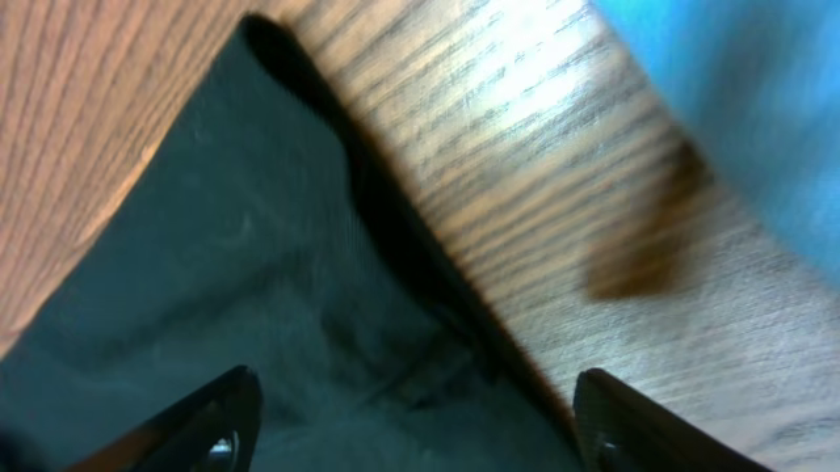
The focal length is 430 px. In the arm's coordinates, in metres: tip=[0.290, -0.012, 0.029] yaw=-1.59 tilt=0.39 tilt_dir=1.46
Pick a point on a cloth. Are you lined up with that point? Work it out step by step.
Cloth: pixel (739, 57)
Where the gripper would land: (443, 342)
Gap right in the picture ≈ 0.048 m
Gap up in the picture ≈ 0.070 m
Picture right, in the arm's axes = (cos(yaw), sin(yaw)) = (cos(-1.59), sin(-1.59)) = (-0.019, -1.000)
Picture up, in the arm's axes = (-sin(yaw), cos(yaw)) = (1.000, -0.019)
Move = gap right * picture right + gap up * picture up = 0.048 * (-0.019, -1.000) + 0.070 * (1.000, -0.019) = (0.069, -0.049) m
Goal = tip + move = (0.290, -0.012) + (0.069, -0.049) = (0.359, -0.061) m
Distance to move = sqrt(0.069^2 + (-0.049)^2) = 0.085 m
Lined up (within 0.02 m)? 0.085 >= 0.02, so no
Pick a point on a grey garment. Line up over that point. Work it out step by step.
Grey garment: pixel (231, 275)
Where the gripper would land: (443, 342)
Gap right in the picture ≈ -0.089 m
Gap up in the picture ≈ -0.007 m (measured parallel to the ground, though from here the point appears above the landing spot)
Picture right, in the arm's axes = (cos(yaw), sin(yaw)) = (cos(-1.59), sin(-1.59)) = (-0.019, -1.000)
Picture up, in the arm's axes = (-sin(yaw), cos(yaw)) = (1.000, -0.019)
Move = gap right * picture right + gap up * picture up = -0.089 * (-0.019, -1.000) + (-0.007) * (1.000, -0.019) = (-0.005, 0.089) m
Goal = tip + move = (0.290, -0.012) + (-0.005, 0.089) = (0.285, 0.077) m
Distance to move = sqrt((-0.005)^2 + 0.089^2) = 0.089 m
Lined up to begin with (within 0.02 m)? 0.089 >= 0.02, so no
